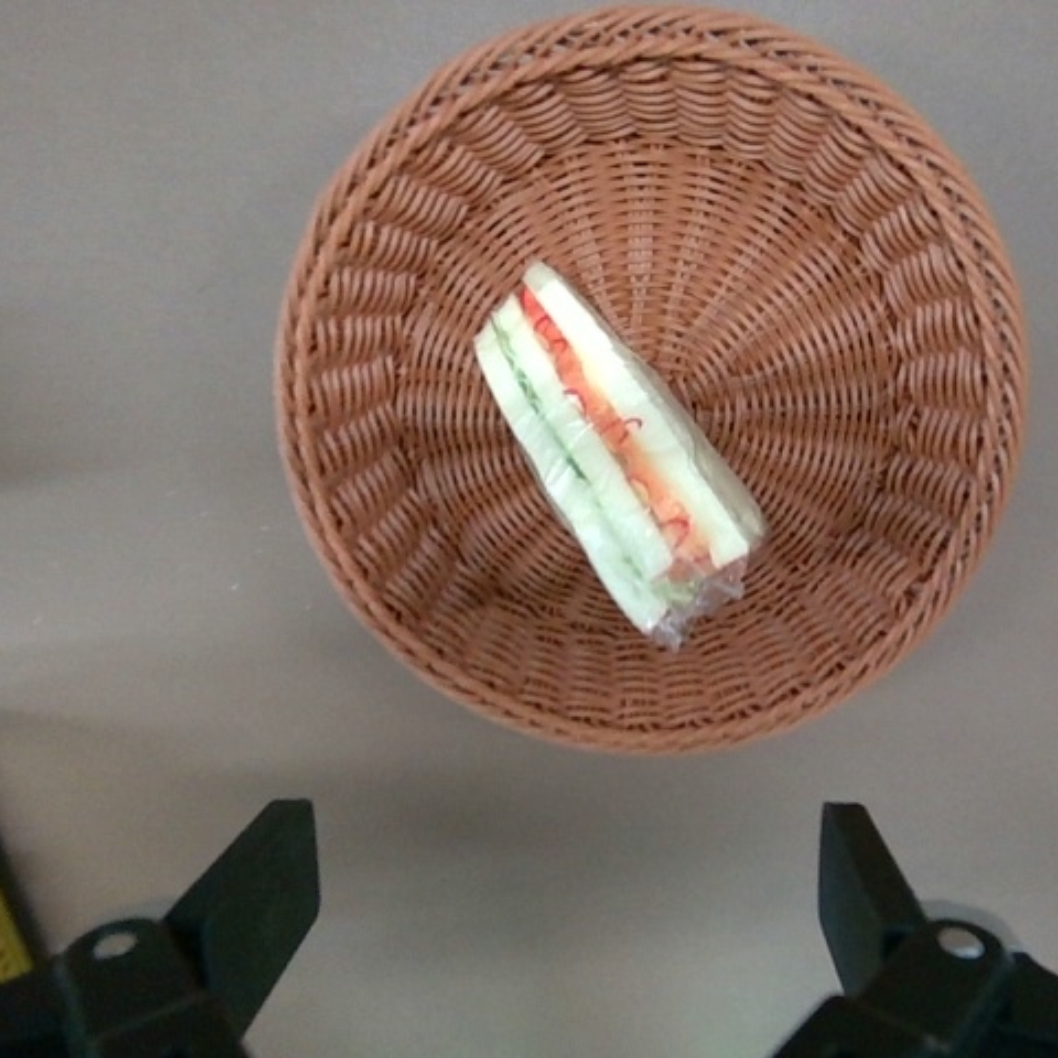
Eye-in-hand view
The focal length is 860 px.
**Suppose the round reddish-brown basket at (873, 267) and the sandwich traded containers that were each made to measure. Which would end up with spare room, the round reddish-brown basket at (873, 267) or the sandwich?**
The sandwich.

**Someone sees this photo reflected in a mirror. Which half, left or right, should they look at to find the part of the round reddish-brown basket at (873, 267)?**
Left.

